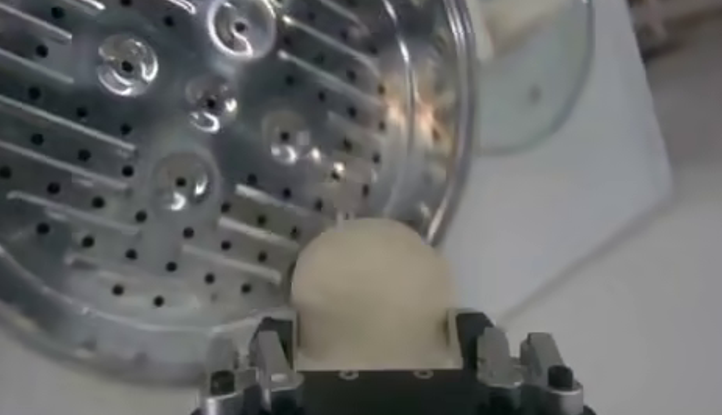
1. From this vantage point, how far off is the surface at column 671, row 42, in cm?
156.9 centimeters
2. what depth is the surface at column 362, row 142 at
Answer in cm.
36.0 centimeters
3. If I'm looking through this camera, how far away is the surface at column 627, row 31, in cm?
66.2 centimeters
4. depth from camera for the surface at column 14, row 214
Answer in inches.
11.0 inches
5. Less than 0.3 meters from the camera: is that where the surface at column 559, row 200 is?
nope
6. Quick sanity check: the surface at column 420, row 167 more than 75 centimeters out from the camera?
nope
